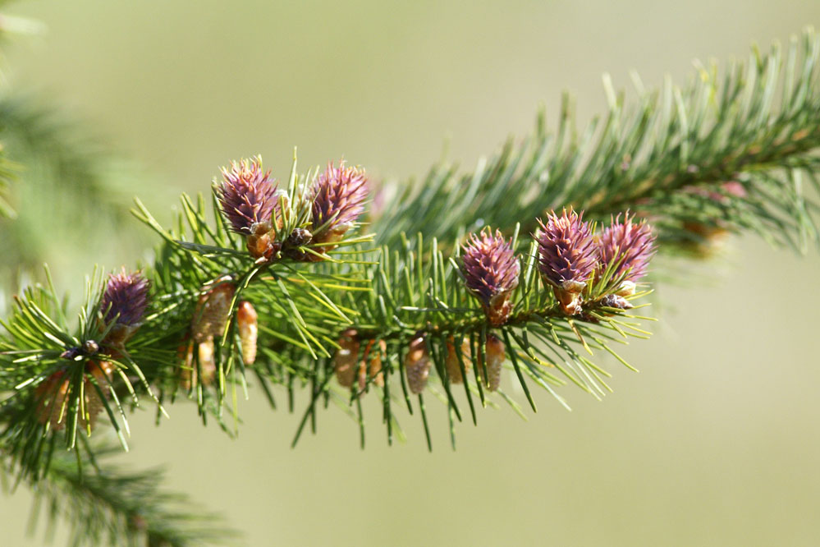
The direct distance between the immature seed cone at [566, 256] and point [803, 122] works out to 16.3 centimetres.
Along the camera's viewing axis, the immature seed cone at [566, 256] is 26.8 centimetres out.
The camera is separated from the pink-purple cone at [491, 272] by 28.0 centimetres.
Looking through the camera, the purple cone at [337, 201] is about 27.4 centimetres away.
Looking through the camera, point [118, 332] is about 28.6 centimetres away.
